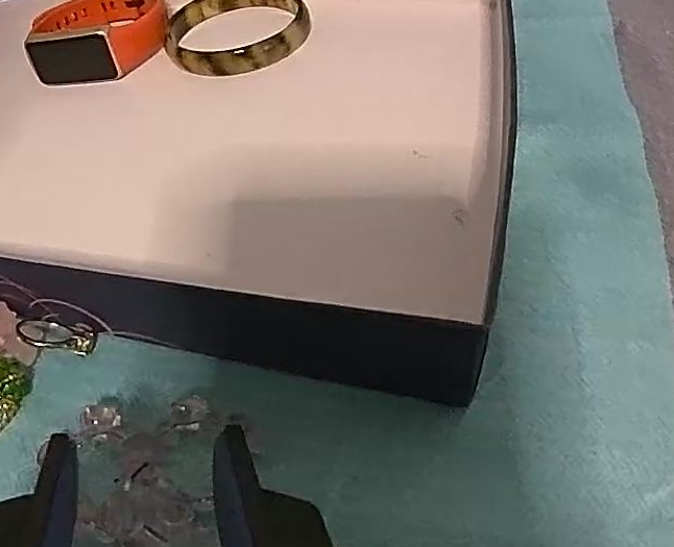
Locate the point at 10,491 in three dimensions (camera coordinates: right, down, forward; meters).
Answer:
(-0.079, 0.056, 0.139)

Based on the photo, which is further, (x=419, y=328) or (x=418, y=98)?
(x=418, y=98)

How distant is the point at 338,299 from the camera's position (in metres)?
0.169

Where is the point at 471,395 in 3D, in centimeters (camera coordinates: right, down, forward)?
(3.1, 2.7, 14.2)

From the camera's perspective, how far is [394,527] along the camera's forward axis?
5.12 inches

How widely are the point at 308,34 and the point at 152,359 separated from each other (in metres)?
0.153

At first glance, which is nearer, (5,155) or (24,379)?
(24,379)

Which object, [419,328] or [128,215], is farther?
[128,215]

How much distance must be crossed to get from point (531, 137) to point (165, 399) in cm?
14.0

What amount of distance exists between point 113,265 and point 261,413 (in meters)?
0.070

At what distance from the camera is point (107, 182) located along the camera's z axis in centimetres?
20.8

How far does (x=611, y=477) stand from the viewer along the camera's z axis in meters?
0.132

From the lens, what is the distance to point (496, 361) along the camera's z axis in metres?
0.154

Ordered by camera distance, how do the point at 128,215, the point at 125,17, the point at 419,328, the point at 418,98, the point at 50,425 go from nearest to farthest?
1. the point at 419,328
2. the point at 50,425
3. the point at 128,215
4. the point at 418,98
5. the point at 125,17

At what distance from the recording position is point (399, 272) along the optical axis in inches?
6.78

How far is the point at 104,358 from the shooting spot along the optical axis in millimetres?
164

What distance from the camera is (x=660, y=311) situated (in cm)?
15.7

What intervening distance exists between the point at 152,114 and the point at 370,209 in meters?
0.098

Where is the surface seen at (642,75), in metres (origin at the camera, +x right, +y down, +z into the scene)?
(0.120, -0.072, 0.215)

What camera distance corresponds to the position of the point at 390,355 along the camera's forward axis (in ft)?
0.450

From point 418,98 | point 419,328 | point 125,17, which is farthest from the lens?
point 125,17

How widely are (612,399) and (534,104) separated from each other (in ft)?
0.358

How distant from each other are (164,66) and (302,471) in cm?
18.0
